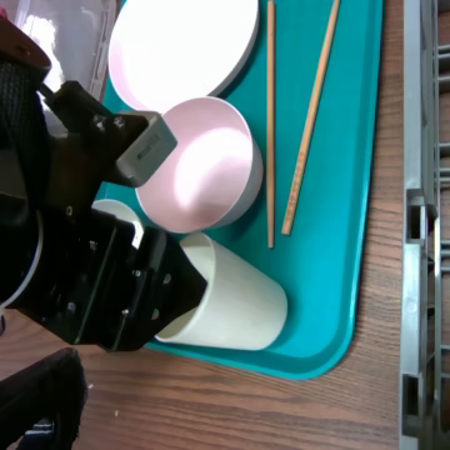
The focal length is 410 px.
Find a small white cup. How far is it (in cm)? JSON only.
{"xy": [236, 300], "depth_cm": 26.8}
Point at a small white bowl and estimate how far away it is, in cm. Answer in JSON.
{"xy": [208, 165], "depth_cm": 38.5}
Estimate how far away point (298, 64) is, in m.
0.374
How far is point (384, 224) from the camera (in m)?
0.319
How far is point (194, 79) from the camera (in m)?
0.417
